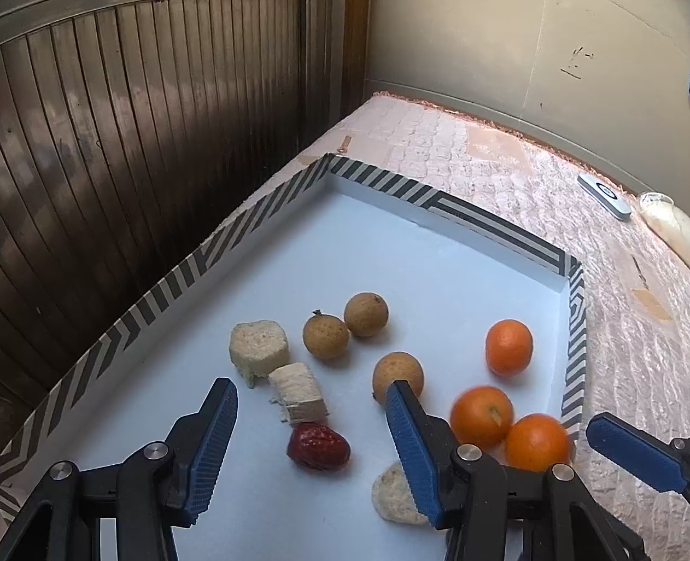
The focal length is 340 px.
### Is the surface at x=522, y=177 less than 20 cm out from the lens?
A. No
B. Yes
A.

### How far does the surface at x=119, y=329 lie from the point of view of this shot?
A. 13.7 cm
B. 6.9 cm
A.

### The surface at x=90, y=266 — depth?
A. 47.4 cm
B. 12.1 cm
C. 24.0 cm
C.

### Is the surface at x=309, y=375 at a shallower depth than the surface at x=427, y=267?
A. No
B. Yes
B.

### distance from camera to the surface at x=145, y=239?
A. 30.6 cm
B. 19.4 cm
A.

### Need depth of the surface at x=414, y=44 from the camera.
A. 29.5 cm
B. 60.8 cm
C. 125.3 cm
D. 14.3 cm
B.

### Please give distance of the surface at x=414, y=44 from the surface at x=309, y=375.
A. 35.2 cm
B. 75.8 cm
B.

